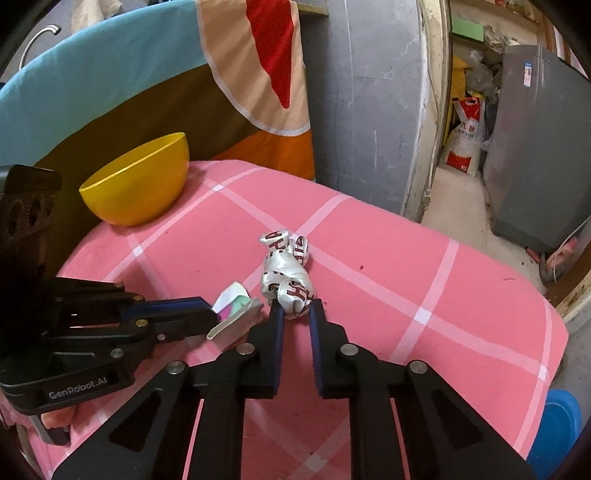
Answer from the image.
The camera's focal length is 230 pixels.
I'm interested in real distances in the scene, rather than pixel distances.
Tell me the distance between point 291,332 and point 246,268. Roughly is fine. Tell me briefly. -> Somewhere around 6cm.
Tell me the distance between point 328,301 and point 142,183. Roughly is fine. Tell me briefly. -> Somewhere around 18cm.
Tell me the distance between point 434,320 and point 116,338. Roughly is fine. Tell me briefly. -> Somewhere around 17cm.
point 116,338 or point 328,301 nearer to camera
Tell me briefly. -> Point 116,338, it seems.
